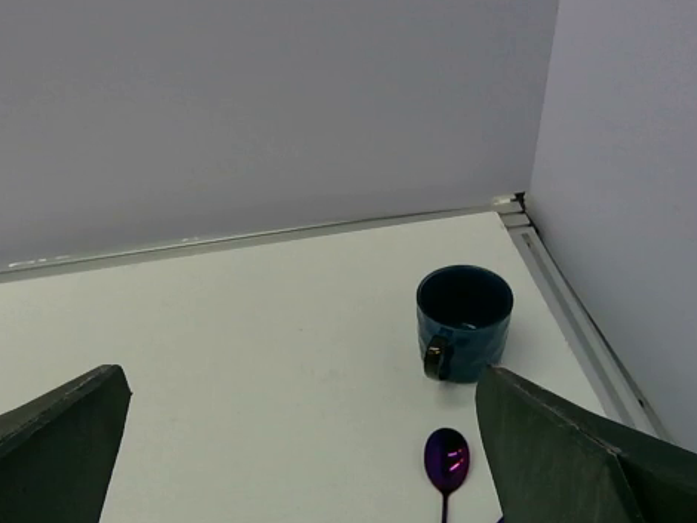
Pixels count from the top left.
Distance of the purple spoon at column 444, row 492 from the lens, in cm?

I'd say 49.4 cm.

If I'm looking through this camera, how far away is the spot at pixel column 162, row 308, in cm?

It's roughly 69.2 cm from the lens.

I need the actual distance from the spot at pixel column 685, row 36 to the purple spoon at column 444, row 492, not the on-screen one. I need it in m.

Somewhere around 0.412 m.

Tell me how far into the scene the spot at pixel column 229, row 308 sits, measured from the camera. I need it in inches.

Approximately 26.9 in.

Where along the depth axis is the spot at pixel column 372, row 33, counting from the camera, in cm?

The camera is 66.3 cm from the spot at pixel column 372, row 33.

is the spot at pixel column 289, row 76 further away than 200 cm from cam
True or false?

false

